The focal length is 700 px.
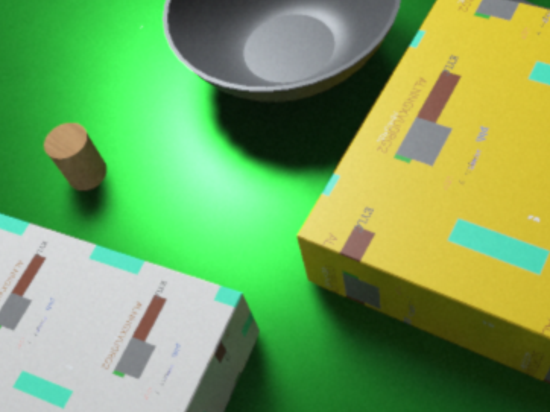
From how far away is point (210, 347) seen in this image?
35.3 cm

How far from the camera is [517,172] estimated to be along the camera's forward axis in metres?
0.38

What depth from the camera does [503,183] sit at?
37.6 centimetres

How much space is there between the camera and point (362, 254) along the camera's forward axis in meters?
0.37

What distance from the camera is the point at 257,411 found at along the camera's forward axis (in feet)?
1.26

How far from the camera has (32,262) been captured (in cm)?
39.9
